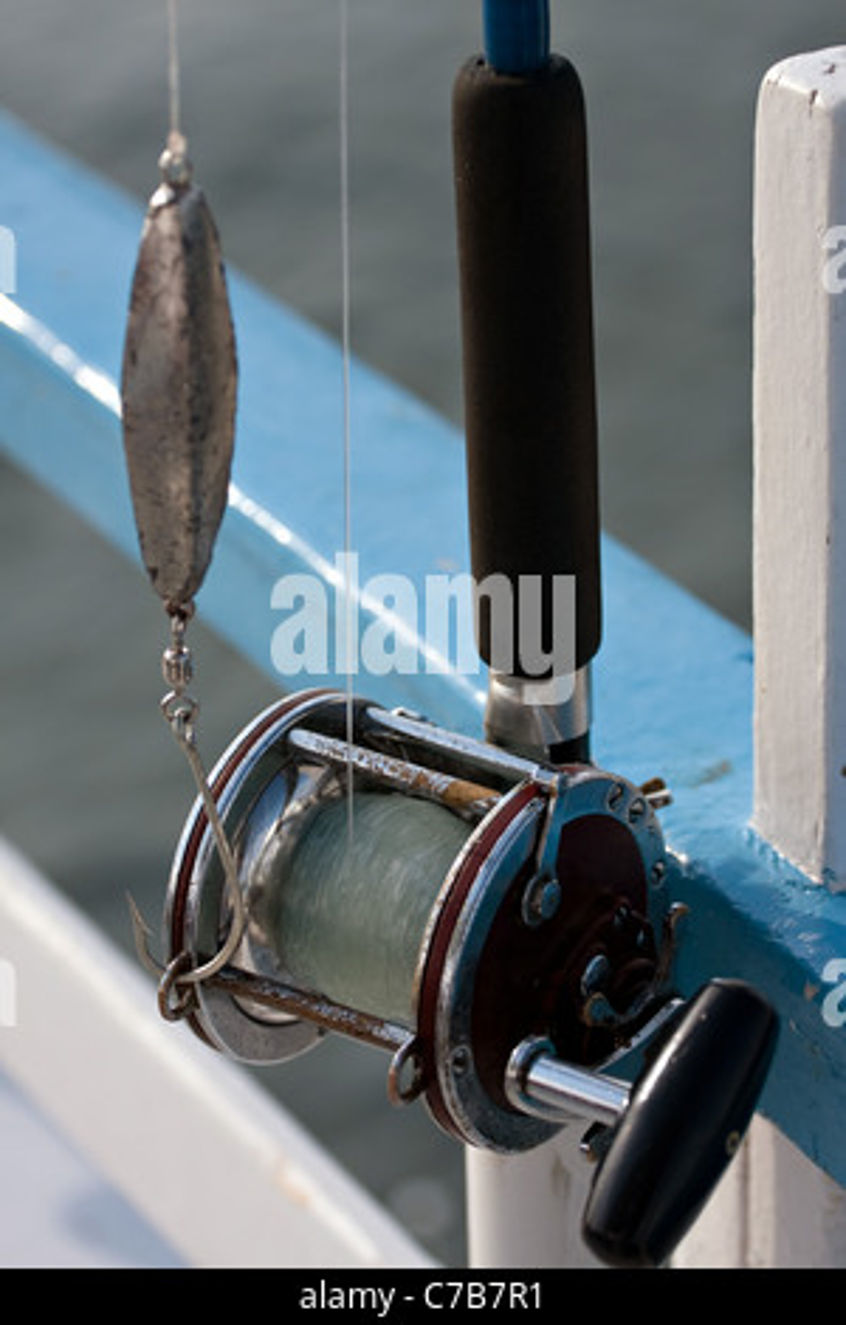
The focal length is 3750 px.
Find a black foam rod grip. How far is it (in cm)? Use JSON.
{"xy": [528, 356], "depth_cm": 96.4}
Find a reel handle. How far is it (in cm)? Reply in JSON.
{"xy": [681, 1126], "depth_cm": 91.6}
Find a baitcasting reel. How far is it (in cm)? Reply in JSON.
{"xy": [469, 951], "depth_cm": 95.3}
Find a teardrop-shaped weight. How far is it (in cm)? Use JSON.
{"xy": [179, 393], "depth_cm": 82.9}
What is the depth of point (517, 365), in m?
0.966
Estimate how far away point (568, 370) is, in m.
0.969
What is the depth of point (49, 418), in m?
1.436
